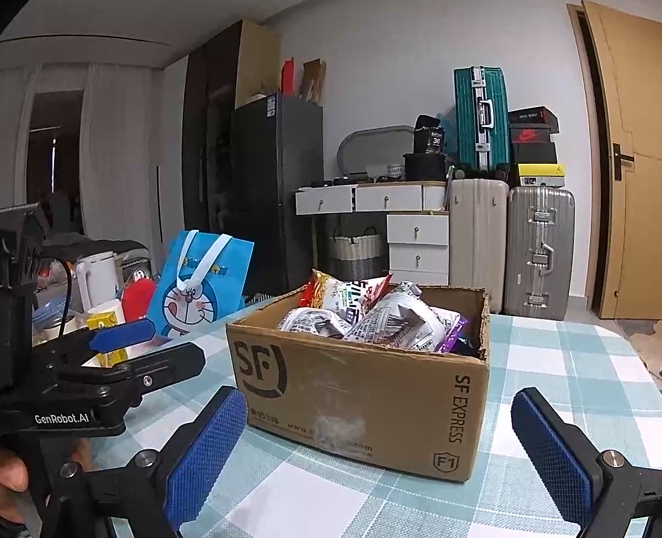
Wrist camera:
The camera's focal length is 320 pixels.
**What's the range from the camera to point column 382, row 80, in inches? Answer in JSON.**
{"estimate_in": 84.4}

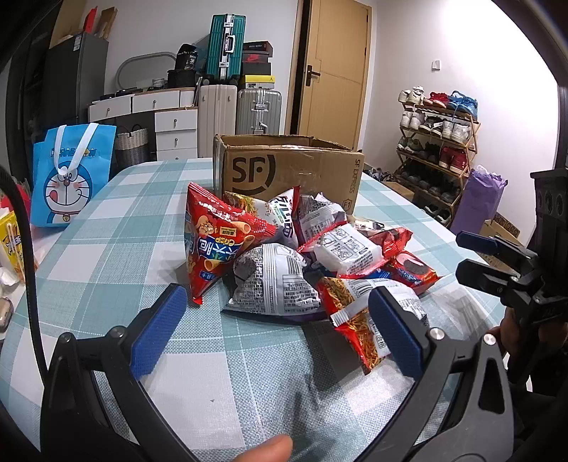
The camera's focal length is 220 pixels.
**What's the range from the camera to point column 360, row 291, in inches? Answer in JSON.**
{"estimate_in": 6.7}

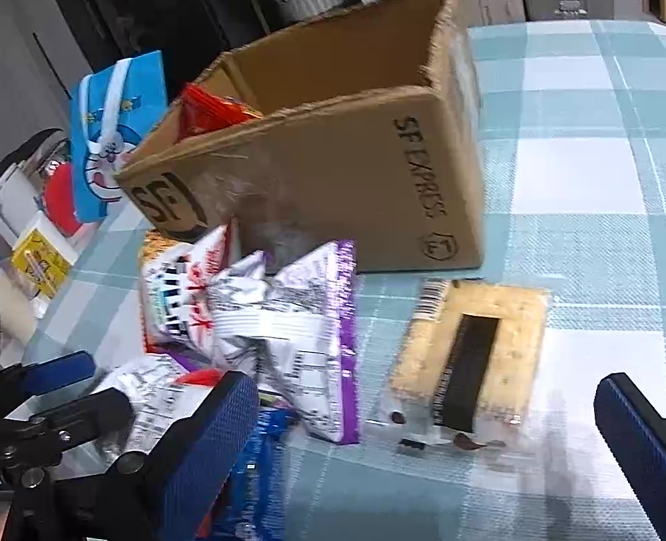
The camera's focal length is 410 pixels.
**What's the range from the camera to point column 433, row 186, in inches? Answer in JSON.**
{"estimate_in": 6.4}

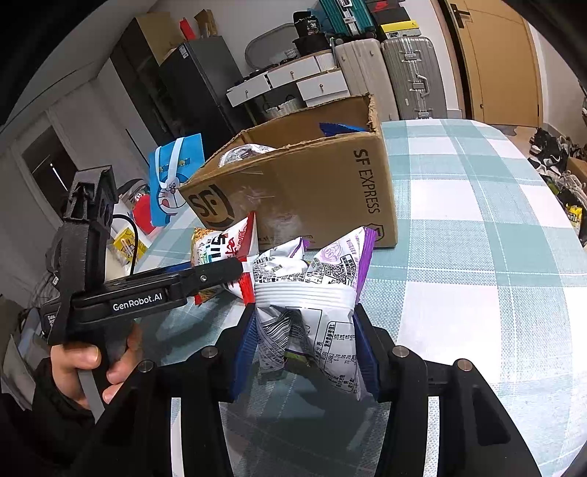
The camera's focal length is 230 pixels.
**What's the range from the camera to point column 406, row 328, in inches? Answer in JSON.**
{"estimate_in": 5.5}

